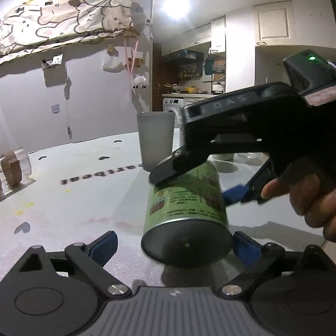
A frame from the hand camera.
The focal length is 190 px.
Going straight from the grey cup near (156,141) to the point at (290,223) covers 11 inches.
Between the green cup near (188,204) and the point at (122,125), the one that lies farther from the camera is the point at (122,125).
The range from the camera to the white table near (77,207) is 10 inches.
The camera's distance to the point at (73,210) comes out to 10 inches.
